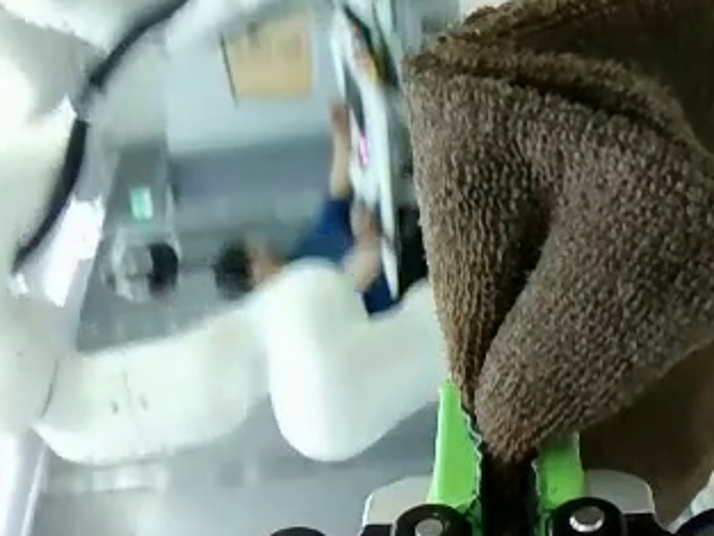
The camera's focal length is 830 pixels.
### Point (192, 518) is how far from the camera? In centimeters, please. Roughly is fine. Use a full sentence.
Point (192, 518) is at a depth of 325 centimeters.

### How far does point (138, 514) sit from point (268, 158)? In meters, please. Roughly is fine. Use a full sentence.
Between point (268, 158) and point (138, 514), the distance is 1.95 meters.

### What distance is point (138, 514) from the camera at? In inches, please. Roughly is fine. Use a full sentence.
Seen from the camera, point (138, 514) lies at a depth of 128 inches.

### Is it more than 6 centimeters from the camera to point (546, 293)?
Yes

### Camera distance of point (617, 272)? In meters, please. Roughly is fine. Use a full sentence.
Looking through the camera, point (617, 272) is about 0.11 meters away.

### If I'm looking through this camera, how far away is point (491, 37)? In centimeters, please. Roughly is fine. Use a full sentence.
Point (491, 37) appears at a camera distance of 12 centimeters.

